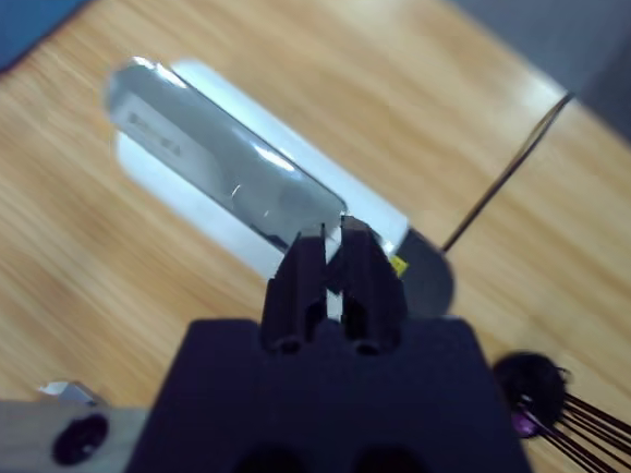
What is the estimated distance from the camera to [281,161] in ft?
0.693

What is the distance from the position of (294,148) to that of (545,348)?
1.401 ft

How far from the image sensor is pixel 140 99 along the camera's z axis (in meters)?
0.208

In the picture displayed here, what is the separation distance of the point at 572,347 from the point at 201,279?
1.641 feet

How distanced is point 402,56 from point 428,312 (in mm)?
364

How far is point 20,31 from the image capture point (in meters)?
0.445

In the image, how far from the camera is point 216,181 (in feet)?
0.688

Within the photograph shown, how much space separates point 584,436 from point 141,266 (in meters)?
0.625

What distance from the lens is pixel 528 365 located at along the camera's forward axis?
40.3 centimetres

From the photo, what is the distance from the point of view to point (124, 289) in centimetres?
42.4

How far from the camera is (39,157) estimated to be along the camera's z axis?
0.437 meters

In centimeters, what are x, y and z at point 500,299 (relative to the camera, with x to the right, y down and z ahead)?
(24.6, 8.3, 41.8)

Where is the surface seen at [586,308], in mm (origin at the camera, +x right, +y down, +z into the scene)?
(365, 97, 415)

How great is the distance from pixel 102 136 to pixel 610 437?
0.788 m

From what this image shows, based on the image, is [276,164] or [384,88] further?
[384,88]

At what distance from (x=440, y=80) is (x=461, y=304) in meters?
0.306

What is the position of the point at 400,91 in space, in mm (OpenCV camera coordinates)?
(116, -198, 441)

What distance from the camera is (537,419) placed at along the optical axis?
37.0 cm

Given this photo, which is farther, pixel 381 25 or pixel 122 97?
pixel 381 25

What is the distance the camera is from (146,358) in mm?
418

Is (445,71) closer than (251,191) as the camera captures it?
No
